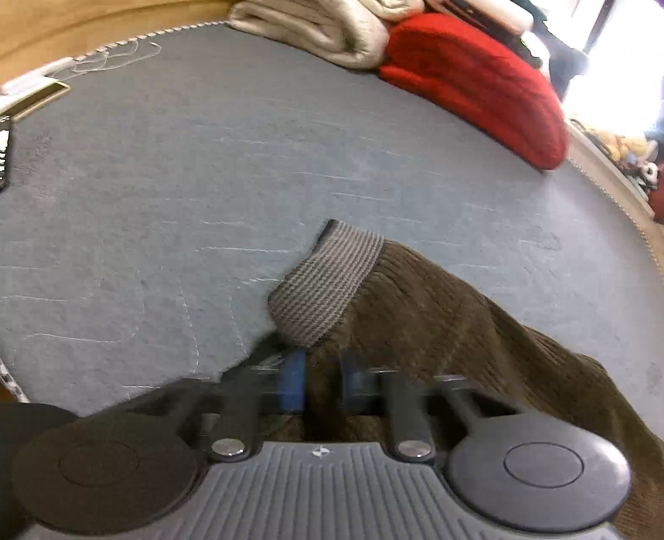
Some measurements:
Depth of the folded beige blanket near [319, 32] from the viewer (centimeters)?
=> Roughly 68.5 cm
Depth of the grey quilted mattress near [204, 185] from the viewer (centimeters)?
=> Roughly 32.2 cm
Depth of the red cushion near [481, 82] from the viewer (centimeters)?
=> Roughly 63.6 cm
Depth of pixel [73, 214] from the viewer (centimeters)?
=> Roughly 24.0 cm
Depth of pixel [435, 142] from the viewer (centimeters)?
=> Roughly 56.8 cm
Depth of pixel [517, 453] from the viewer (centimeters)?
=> Roughly 5.2 cm
